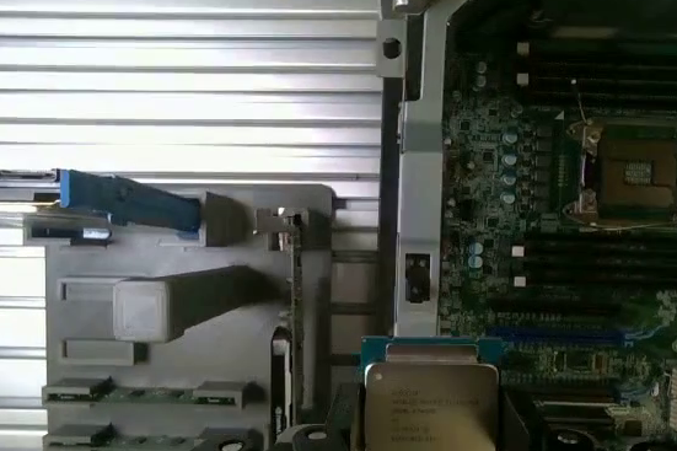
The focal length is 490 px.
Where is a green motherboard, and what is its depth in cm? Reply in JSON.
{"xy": [627, 282], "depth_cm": 34.1}
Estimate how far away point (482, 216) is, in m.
0.344
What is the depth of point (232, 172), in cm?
36.3
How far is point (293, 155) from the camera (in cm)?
36.1
